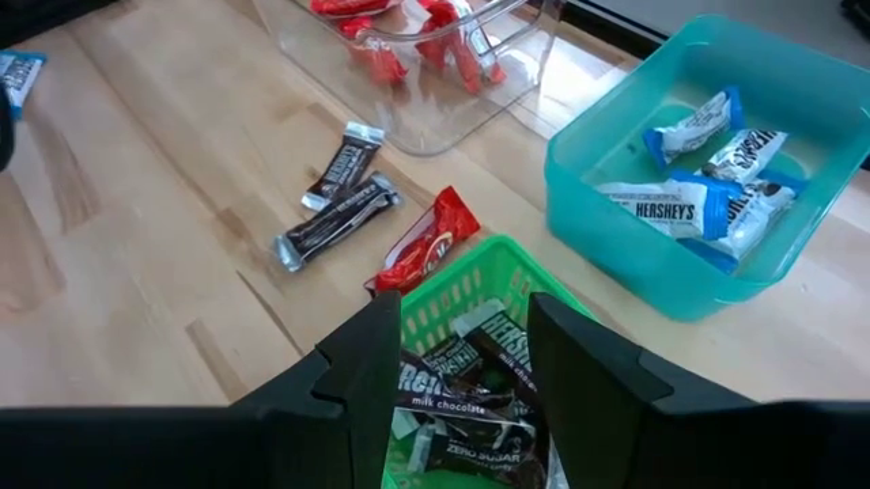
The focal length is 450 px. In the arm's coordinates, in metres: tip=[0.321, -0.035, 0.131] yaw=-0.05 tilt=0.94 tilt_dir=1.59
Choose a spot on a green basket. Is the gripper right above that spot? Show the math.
Green basket: pixel (496, 272)
Going straight down, the gripper lands at: (481, 407)
Error right in the image ~ 0.012 m
Error up in the image ~ 0.071 m
Image right, in the arm's axes = (cos(yaw), sin(yaw)) = (cos(-0.05), sin(-0.05)) = (0.999, -0.050)
Image up, in the arm's axes = (-sin(yaw), cos(yaw)) = (0.050, 0.999)
Move = error right * image right + error up * image up = 0.012 * (0.999, -0.050) + 0.071 * (0.050, 0.999) = (0.016, 0.070) m
New position = tip + move = (0.321, -0.035) + (0.016, 0.070) = (0.337, 0.035) m
Length of the move = sqrt(0.016**2 + 0.070**2) = 0.072 m
Lined up (within 0.02 m)? 0.072 >= 0.02, so no
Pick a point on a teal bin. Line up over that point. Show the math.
Teal bin: pixel (805, 90)
Going straight down, the gripper lands at: (481, 407)
Error right in the image ~ 0.219 m
Error up in the image ~ 0.190 m
Image right, in the arm's axes = (cos(yaw), sin(yaw)) = (cos(-0.05), sin(-0.05)) = (0.999, -0.050)
Image up, in the arm's axes = (-sin(yaw), cos(yaw)) = (0.050, 0.999)
Move = error right * image right + error up * image up = 0.219 * (0.999, -0.050) + 0.190 * (0.050, 0.999) = (0.228, 0.179) m
New position = tip + move = (0.321, -0.035) + (0.228, 0.179) = (0.549, 0.144) m
Length of the move = sqrt(0.228**2 + 0.179**2) = 0.290 m
Already lined up (within 0.02 m)? 0.290 >= 0.02, so no
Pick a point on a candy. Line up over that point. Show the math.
Candy: pixel (674, 140)
Going straight down, the gripper lands at: (481, 407)
Error right in the image ~ 0.138 m
Error up in the image ~ 0.171 m
Image right, in the arm's axes = (cos(yaw), sin(yaw)) = (cos(-0.05), sin(-0.05)) = (0.999, -0.050)
Image up, in the arm's axes = (-sin(yaw), cos(yaw)) = (0.050, 0.999)
Move = error right * image right + error up * image up = 0.138 * (0.999, -0.050) + 0.171 * (0.050, 0.999) = (0.146, 0.164) m
New position = tip + move = (0.321, -0.035) + (0.146, 0.164) = (0.467, 0.129) m
Length of the move = sqrt(0.146**2 + 0.164**2) = 0.220 m
Already lined up (within 0.02 m)? 0.220 >= 0.02, so no
